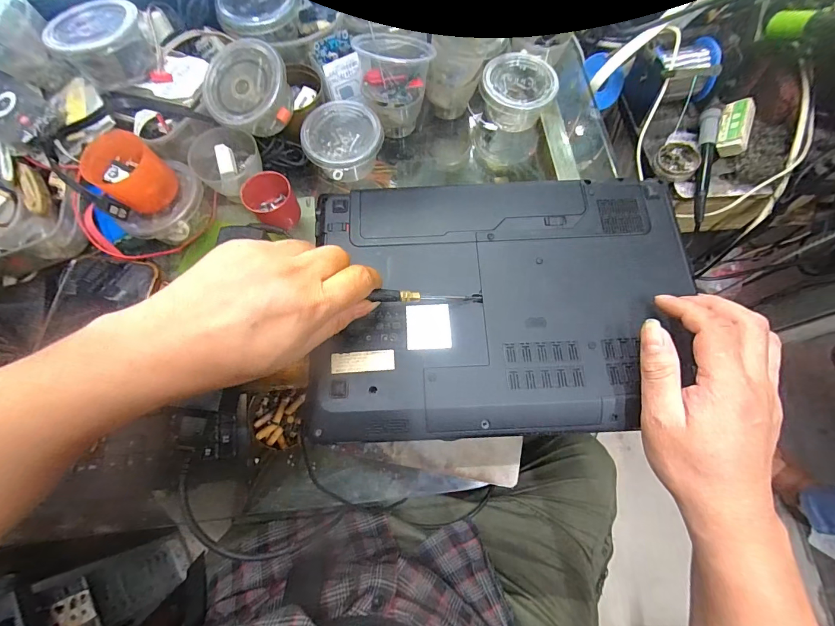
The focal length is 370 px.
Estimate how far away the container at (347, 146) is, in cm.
38.5
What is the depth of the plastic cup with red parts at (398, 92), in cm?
38.2
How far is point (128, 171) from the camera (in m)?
0.30
